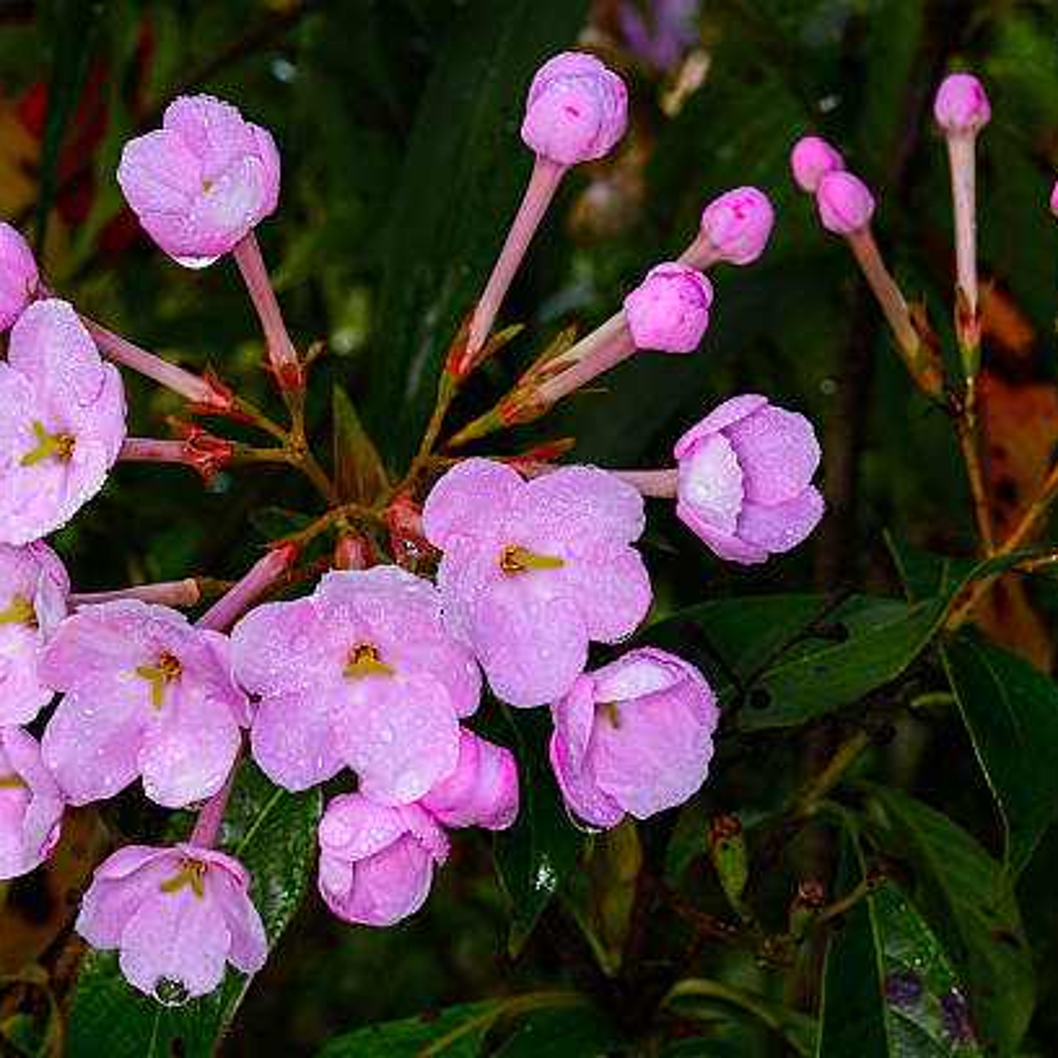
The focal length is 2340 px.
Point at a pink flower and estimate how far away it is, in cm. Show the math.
Location: (356, 683)
Edge pixels: (234, 631), (460, 729)
Size in pixels = √((460 - 234)² + (729 - 631)²) = 246 px
True size ≈ 3.1 cm
Distance = focal length · true size / size in pixels = 2340 · 3.1 / 246 = 29.5 cm
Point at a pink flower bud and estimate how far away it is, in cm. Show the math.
Location: (200, 180)
Edge pixels: (164, 250), (237, 110)
Size in pixels = √((237 - 164)² + (250 - 110)²) = 158 px
True size ≈ 2.2 cm
Distance = focal length · true size / size in pixels = 2340 · 2.2 / 158 = 32.6 cm
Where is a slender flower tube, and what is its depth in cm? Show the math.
Location: (558, 146)
Edge pixels: (460, 374), (595, 58)
Size in pixels = √((595 - 460)² + (374 - 58)²) = 344 px
True size ≈ 4.8 cm
Distance = focal length · true size / size in pixels = 2340 · 4.8 / 344 = 32.7 cm
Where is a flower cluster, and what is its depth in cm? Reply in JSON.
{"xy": [359, 621], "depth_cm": 29.3}
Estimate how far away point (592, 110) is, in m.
0.33
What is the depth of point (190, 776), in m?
0.30
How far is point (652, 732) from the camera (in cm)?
30.4
